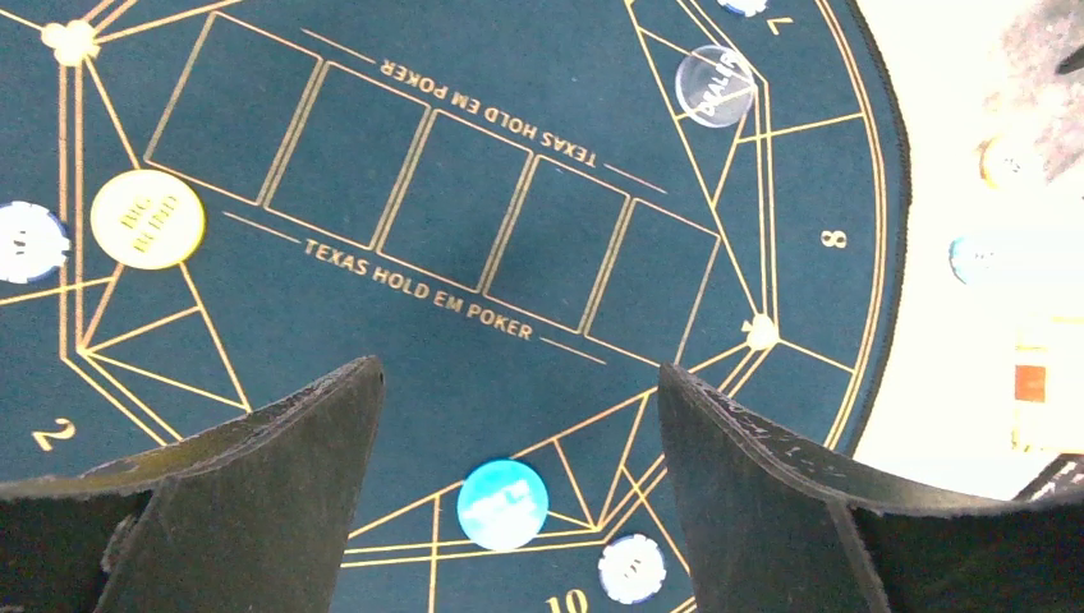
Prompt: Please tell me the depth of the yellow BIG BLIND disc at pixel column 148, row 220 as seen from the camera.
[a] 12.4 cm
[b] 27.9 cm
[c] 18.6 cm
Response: [b]

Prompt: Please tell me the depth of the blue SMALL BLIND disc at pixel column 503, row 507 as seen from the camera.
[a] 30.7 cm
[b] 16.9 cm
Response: [a]

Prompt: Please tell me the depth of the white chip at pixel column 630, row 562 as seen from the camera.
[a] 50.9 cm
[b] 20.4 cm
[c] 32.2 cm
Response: [c]

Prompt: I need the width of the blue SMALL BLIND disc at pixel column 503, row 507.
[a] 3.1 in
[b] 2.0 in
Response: [b]

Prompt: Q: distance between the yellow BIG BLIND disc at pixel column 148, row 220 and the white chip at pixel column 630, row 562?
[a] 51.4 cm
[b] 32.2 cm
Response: [b]

